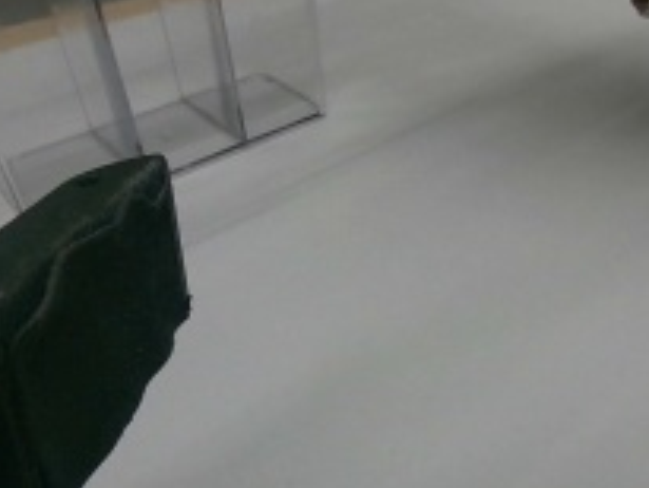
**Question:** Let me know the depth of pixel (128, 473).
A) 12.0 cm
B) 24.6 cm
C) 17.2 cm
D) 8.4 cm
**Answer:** C

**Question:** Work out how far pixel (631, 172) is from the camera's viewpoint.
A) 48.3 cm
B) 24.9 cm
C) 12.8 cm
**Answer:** B

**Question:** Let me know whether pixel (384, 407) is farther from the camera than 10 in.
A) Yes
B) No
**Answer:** B

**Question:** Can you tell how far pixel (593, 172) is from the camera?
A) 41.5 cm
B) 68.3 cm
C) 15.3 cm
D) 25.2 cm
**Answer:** D

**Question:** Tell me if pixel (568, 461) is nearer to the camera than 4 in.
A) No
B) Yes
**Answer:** A

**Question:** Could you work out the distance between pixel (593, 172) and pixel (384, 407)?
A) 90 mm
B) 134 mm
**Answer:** B

